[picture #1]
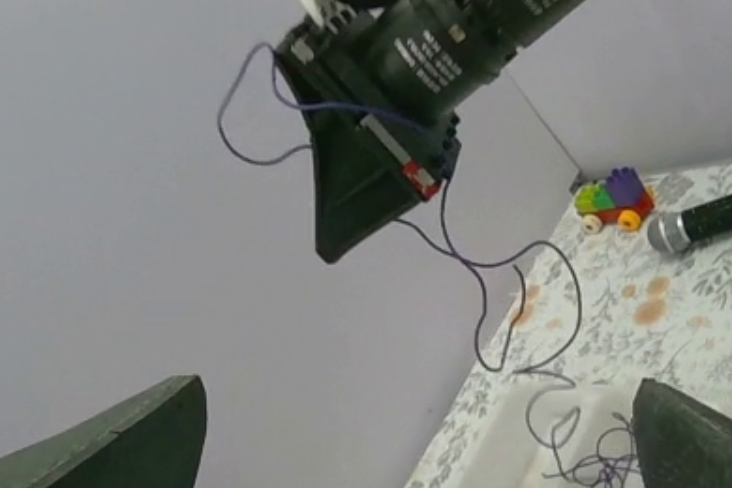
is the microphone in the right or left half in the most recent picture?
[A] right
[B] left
A
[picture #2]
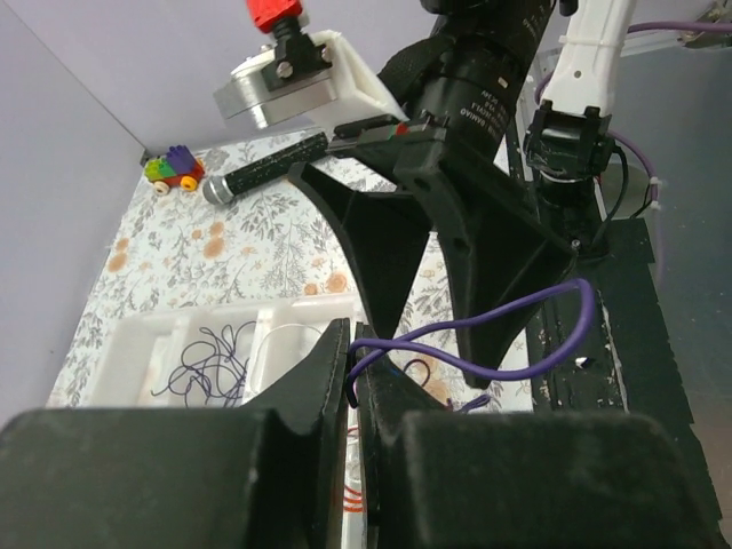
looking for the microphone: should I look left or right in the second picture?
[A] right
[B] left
B
